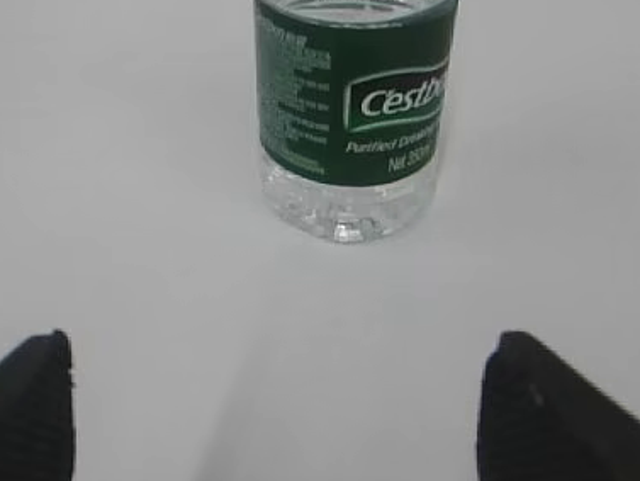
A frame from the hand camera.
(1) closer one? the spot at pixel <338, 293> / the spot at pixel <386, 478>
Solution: spot at pixel <386, 478>
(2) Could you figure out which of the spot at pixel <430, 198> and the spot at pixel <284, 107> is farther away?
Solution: spot at pixel <430, 198>
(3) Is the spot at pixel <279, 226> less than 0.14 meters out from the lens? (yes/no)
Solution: no
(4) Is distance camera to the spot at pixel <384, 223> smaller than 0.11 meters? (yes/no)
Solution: no
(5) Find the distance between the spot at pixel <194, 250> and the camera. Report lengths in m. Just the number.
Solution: 0.275
